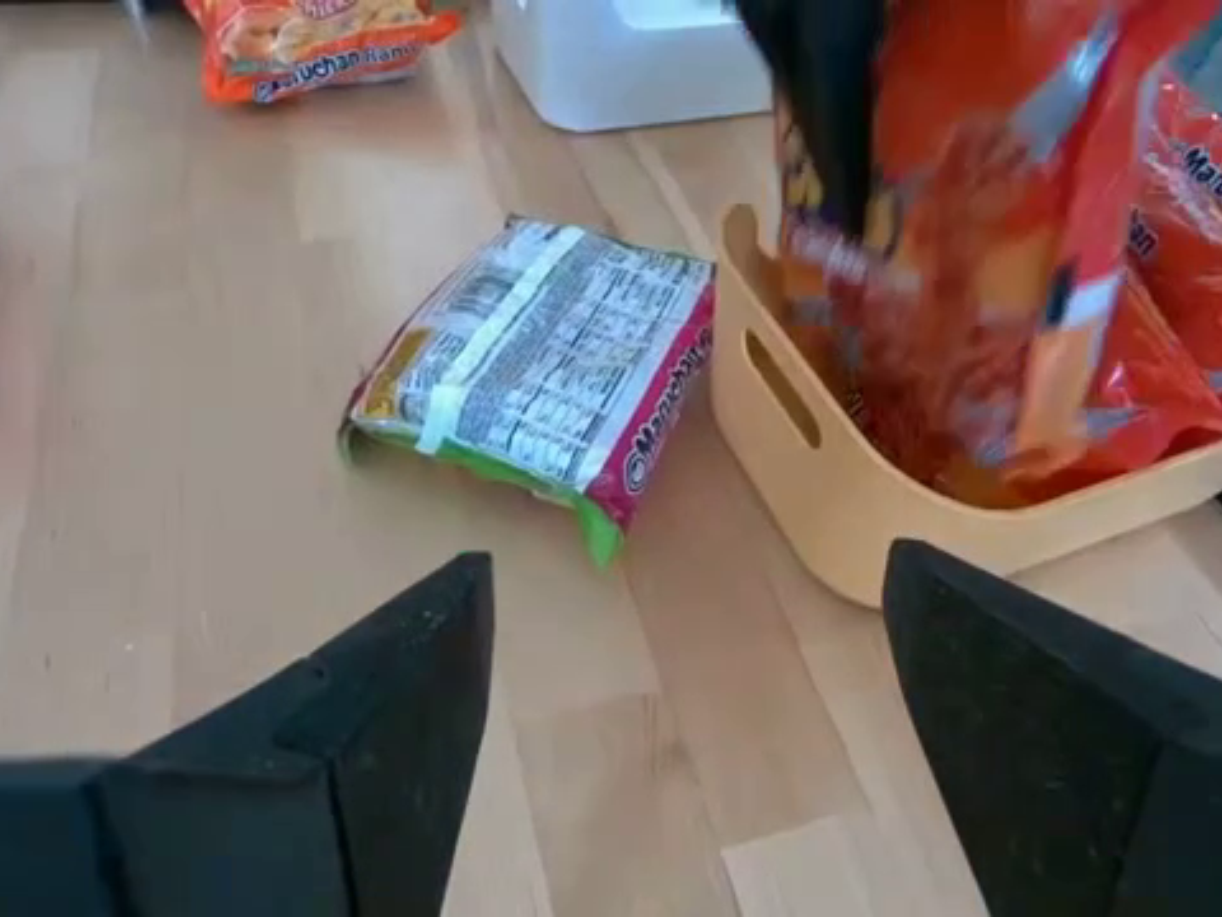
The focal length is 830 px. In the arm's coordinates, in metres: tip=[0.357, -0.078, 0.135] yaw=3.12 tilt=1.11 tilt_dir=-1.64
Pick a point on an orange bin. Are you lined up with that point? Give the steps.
Orange bin: at (805, 497)
Where the gripper would land if it went straight down: (586, 891)
Offset right in the image ≈ 0.067 m
Offset up in the image ≈ 0.109 m
Image right, in the arm's axes = (cos(yaw), sin(yaw)) = (cos(3.12), sin(3.12)) = (-1.000, 0.022)
Image up, in the arm's axes = (-sin(yaw), cos(yaw)) = (-0.022, -1.000)
Move = offset right * image right + offset up * image up = 0.067 * (-1.000, 0.022) + 0.109 * (-0.022, -1.000) = (-0.069, -0.108) m
Goal = tip + move = (0.357, -0.078) + (-0.069, -0.108) = (0.288, -0.186) m
Length of the move = sqrt((-0.069)^2 + (-0.108)^2) = 0.128 m
Lined up (within 0.02 m)? 0.128 >= 0.02, so no
